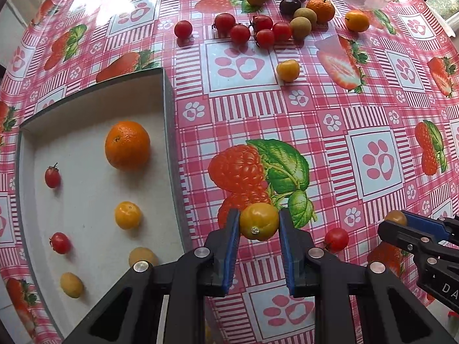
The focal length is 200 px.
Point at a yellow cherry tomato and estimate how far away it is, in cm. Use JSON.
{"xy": [258, 218], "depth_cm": 10.7}
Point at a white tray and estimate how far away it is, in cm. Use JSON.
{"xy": [147, 88], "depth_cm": 14.7}
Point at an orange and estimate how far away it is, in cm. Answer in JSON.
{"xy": [127, 143], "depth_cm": 12.2}
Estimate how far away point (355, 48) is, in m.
0.21
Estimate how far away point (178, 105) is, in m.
0.17
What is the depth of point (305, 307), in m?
0.15
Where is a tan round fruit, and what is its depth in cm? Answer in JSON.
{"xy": [140, 253], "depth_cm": 12.2}
